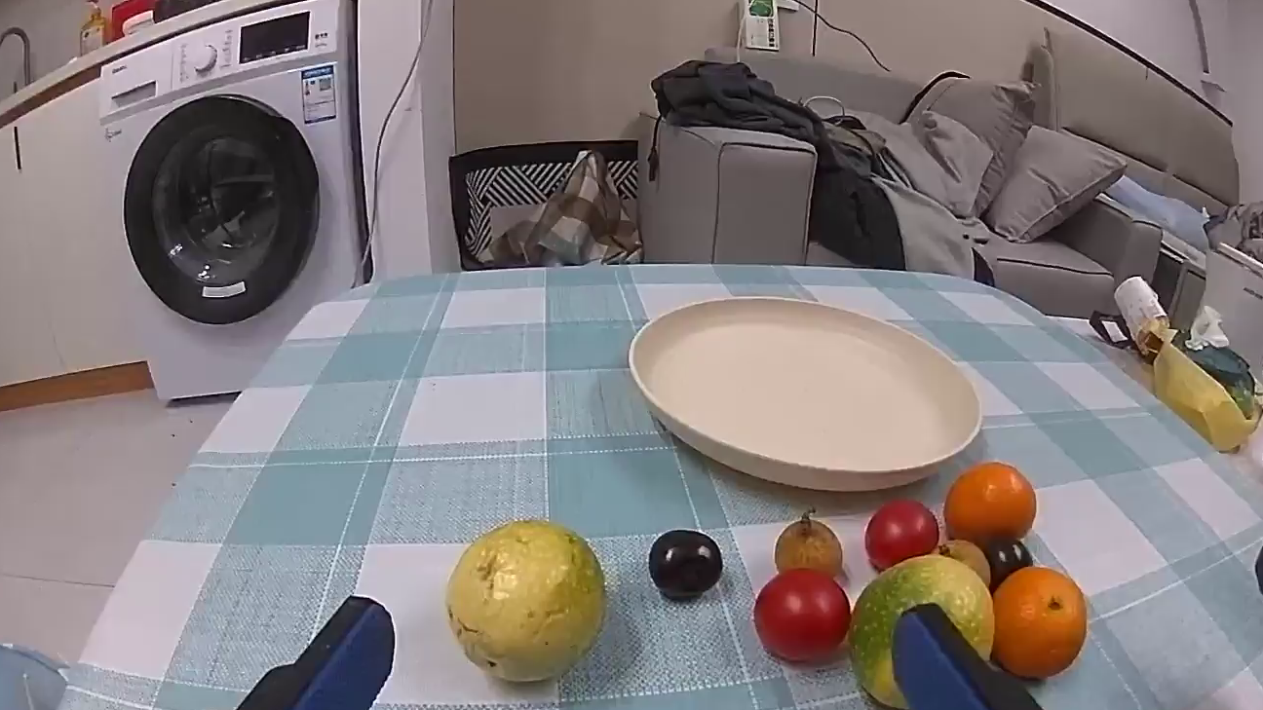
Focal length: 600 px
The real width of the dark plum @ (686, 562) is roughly 2.6 centimeters.
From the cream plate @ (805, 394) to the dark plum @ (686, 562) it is 16.5 centimeters.
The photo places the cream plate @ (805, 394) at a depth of 33.2 centimeters.
